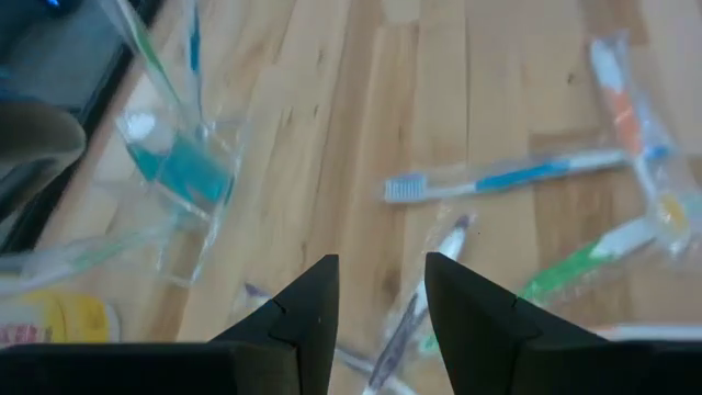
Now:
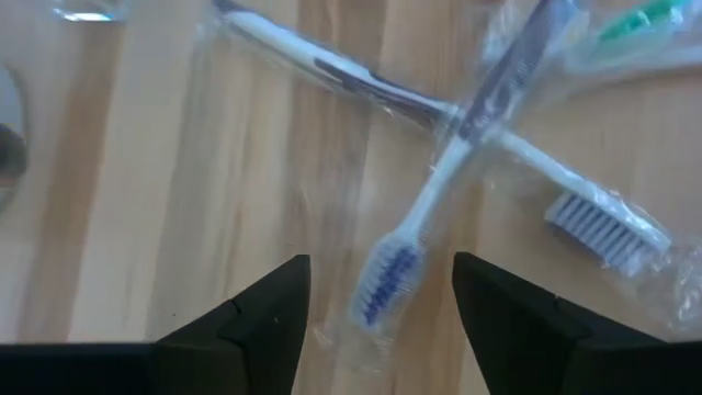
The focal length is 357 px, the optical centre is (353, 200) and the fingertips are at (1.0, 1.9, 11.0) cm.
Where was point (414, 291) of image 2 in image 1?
out of view
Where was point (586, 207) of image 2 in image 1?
out of view
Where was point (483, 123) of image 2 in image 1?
[383, 375]
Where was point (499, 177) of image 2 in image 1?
out of view
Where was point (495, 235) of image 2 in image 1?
out of view
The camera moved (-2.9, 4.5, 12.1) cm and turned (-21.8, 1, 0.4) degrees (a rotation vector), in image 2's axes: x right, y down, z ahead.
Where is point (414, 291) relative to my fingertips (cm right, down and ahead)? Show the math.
Match in image 1: out of view, so can't triangulate
Estimated depth ≈ 12.6 cm
Right of the camera = (x - centre x) · depth / focal length = (414 - 353) · 12.6 / 357 = 2.2 cm
Down from the camera = (y - centre y) · depth / focal length = (291 - 200) · 12.6 / 357 = 3.2 cm
Offset = (right, down, depth) - fingertips = (2.2, 3.2, 12.6) - (1.0, 1.9, 11.0) = (1.2, 1.3, 1.6) cm
Between the fingers? maybe
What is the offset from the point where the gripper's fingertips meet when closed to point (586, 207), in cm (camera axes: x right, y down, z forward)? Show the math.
Match in image 1: out of view, so can't triangulate
Estimated depth ≈ 10.8 cm
Right of the camera = (x - centre x) · depth / focal length = (586 - 353) · 10.8 / 357 = 7.0 cm
Down from the camera = (y - centre y) · depth / focal length = (207 - 200) · 10.8 / 357 = 0.2 cm
Offset = (right, down, depth) - fingertips = (7.0, 0.2, 10.8) - (1.0, 1.9, 11.0) = (6.0, -1.7, -0.2) cm
Between the fingers? no
